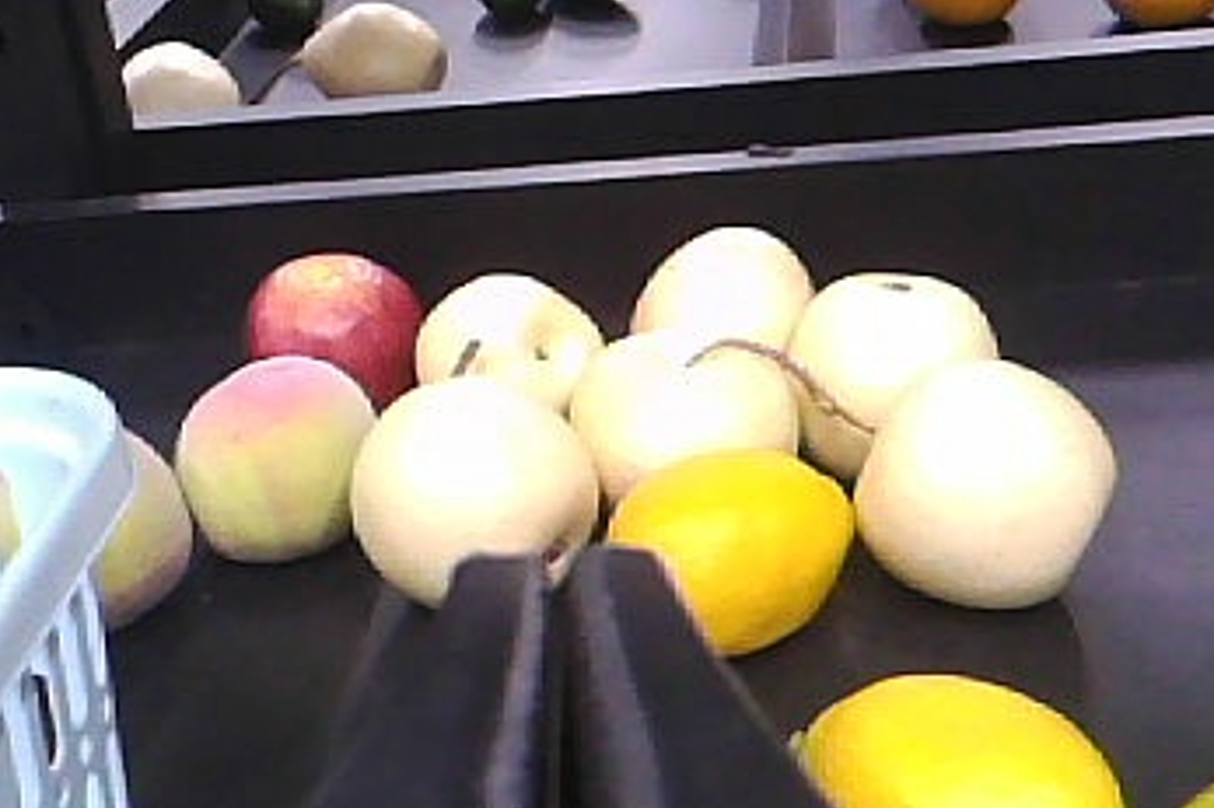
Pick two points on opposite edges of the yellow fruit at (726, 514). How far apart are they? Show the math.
True size ≈ 6.5 cm
Opposite edges: (676, 462), (816, 608)
Size in the image = √((816 − 676)² + (608 − 462)²) = 202 px
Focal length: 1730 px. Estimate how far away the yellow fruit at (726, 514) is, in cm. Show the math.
Distance = focal length × true size ÷ size in the image = 1730 × 6.5 ÷ 202 = 55.7 cm
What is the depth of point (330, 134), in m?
0.907
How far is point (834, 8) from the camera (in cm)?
122.8
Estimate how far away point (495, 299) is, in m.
0.683
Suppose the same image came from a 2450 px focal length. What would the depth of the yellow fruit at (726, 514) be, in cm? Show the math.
Distance = focal length × true size ÷ size in the image = 2450 × 6.5 ÷ 202 = 78.8 cm
